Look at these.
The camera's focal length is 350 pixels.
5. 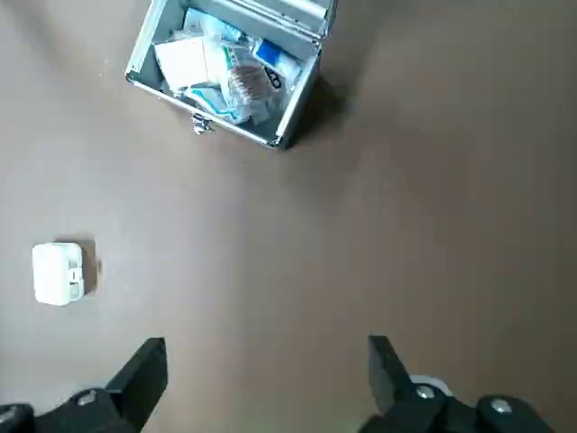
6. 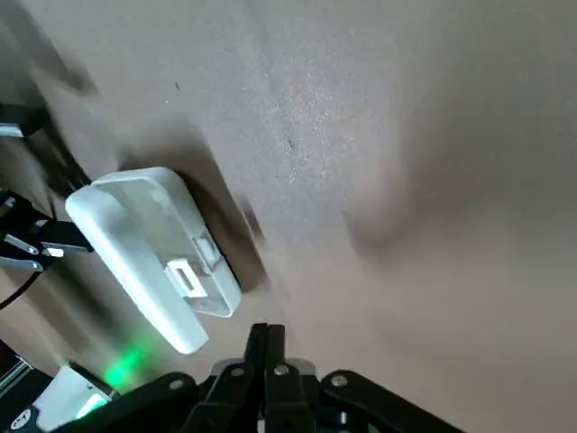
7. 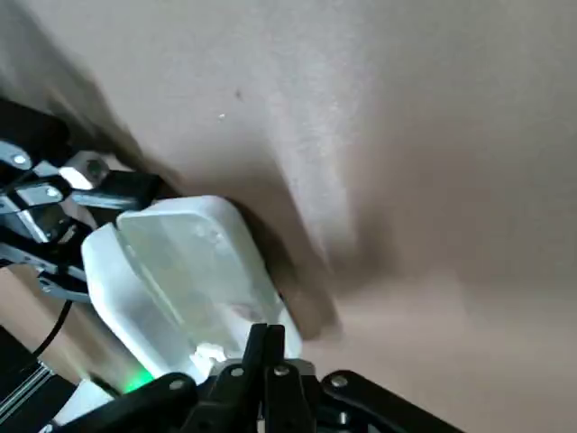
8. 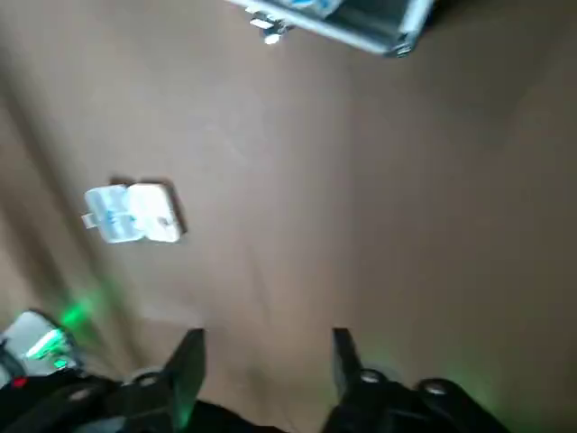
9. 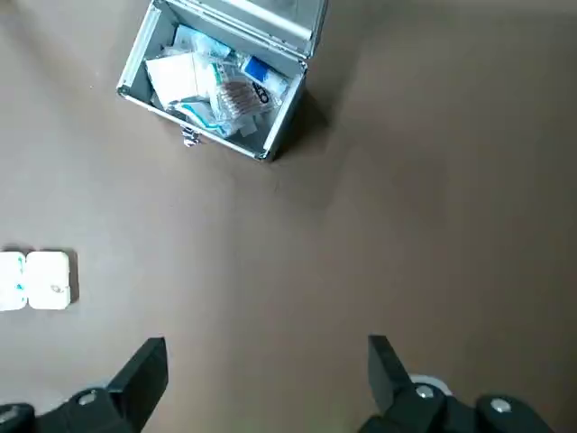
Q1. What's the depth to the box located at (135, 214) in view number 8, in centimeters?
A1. Approximately 62.7 centimeters.

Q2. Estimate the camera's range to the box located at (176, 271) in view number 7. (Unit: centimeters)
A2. Looks like 18.2 centimeters.

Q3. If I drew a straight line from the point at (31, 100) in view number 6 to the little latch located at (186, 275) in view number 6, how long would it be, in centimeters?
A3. 15.1 centimeters

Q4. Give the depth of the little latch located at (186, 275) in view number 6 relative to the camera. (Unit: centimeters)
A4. That's 22.1 centimeters.

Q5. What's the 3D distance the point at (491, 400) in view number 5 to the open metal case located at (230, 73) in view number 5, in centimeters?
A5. Roughly 55.3 centimeters in a straight line.

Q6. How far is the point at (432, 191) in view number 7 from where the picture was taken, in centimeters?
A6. Approximately 10.6 centimeters.

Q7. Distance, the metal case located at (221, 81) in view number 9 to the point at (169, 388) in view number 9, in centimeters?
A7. About 58.8 centimeters apart.

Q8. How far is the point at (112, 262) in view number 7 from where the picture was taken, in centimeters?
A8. Estimated at 17.0 centimeters.

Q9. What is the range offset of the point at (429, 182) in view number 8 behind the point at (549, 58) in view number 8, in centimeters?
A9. Around 10.0 centimeters, I think.

